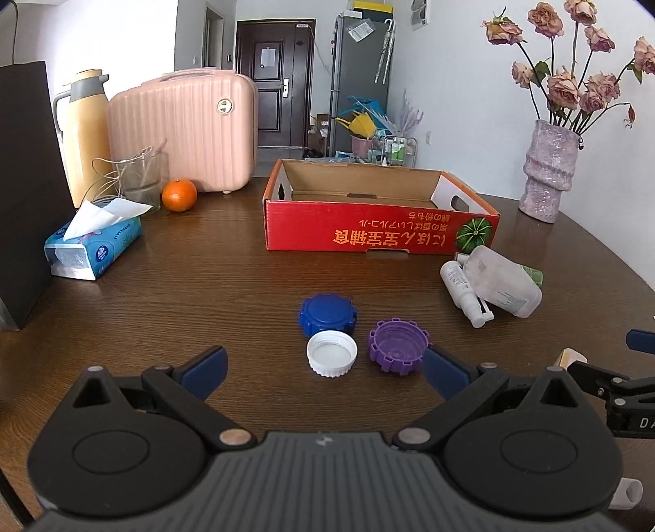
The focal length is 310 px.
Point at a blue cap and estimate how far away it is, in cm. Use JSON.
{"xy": [324, 311], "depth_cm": 28.1}
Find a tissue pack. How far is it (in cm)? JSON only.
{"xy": [85, 257], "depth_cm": 29.3}
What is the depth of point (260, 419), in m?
0.20
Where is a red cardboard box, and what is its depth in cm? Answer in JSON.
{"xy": [317, 206], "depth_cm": 36.1}
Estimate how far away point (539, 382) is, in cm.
7.2
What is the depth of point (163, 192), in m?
0.47
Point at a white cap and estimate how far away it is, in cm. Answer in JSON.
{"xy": [330, 350], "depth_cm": 24.5}
